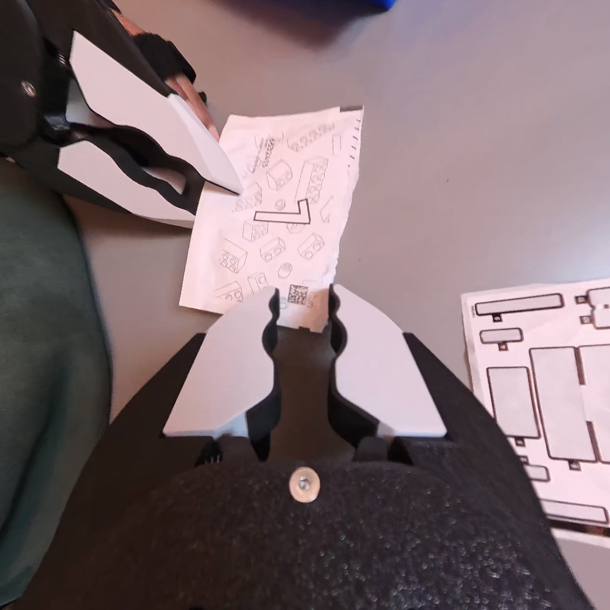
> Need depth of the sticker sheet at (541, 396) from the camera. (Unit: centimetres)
~11.6 centimetres.
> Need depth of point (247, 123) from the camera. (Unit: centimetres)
~18.1 centimetres.
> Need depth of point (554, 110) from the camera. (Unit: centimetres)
~12.4 centimetres.
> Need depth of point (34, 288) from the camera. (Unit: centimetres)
~18.4 centimetres.
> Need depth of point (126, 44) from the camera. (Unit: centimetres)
~11.6 centimetres.
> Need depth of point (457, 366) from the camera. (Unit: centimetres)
~12.9 centimetres.
